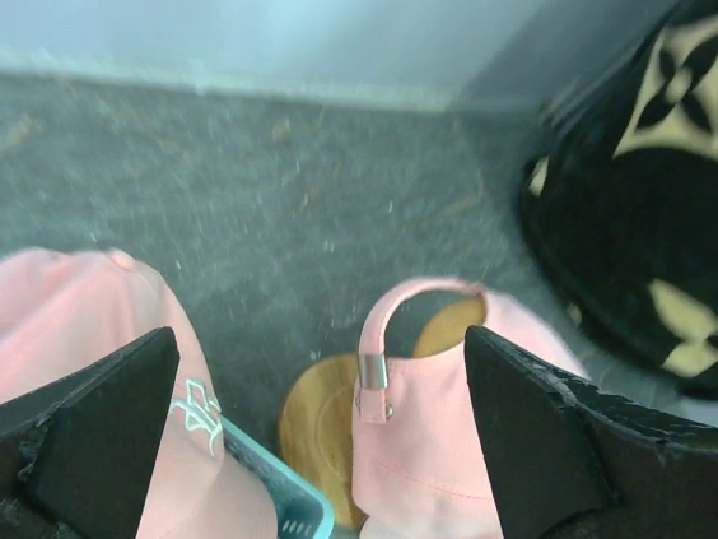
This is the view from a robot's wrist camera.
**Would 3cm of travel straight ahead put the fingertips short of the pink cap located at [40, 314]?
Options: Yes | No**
Yes

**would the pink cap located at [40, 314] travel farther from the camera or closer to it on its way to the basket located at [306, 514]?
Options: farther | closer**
farther

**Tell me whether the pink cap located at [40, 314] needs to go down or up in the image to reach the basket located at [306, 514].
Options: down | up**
down

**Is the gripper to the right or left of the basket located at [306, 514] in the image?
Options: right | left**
right

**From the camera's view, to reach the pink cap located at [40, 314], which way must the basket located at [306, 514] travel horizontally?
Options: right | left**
left

